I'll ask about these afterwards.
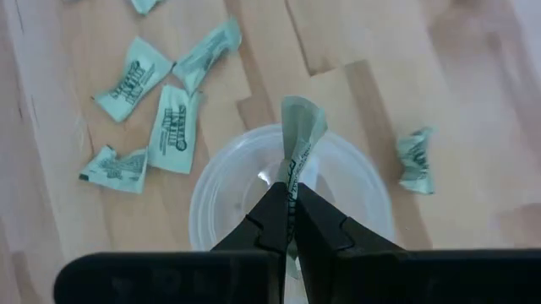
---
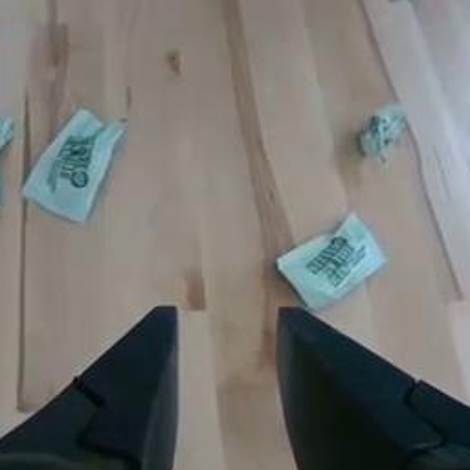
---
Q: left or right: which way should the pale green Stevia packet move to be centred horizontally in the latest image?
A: Left.
